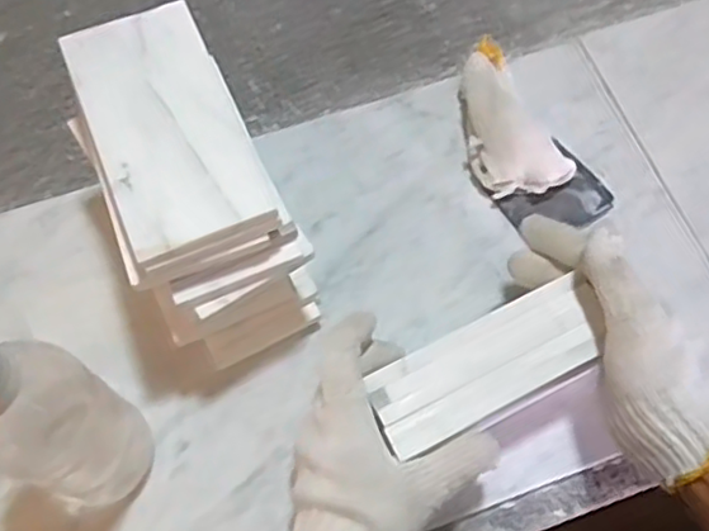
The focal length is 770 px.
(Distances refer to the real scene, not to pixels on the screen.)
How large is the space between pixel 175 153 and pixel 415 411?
0.192 m

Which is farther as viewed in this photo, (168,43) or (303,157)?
(303,157)

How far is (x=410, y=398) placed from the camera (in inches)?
17.02

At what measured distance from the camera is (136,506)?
18.96 inches

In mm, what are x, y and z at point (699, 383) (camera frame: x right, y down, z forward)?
(179, 61, 404)

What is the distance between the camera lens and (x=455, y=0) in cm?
65.0

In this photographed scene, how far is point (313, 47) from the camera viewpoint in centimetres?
63.0

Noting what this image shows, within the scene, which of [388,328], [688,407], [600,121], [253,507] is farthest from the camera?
[600,121]

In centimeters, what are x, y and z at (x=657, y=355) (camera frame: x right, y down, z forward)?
(15.8, 4.7, 40.6)

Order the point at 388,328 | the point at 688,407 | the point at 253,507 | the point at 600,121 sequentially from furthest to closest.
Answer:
the point at 600,121
the point at 388,328
the point at 253,507
the point at 688,407

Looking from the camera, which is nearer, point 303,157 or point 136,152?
point 136,152

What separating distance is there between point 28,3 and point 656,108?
52.7cm

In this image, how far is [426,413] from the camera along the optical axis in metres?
0.431

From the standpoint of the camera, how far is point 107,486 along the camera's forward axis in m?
0.444

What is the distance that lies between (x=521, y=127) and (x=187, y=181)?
262 millimetres

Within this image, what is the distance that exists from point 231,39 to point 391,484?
15.29 inches

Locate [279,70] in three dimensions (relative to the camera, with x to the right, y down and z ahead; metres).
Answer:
(-0.060, -0.158, 0.620)

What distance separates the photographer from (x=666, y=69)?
24.12 inches

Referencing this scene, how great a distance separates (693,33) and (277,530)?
1.643 ft

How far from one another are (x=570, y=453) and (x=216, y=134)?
0.296 meters

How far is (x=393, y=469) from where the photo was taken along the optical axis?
0.418m

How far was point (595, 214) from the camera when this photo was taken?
559mm

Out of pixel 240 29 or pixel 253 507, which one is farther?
pixel 240 29
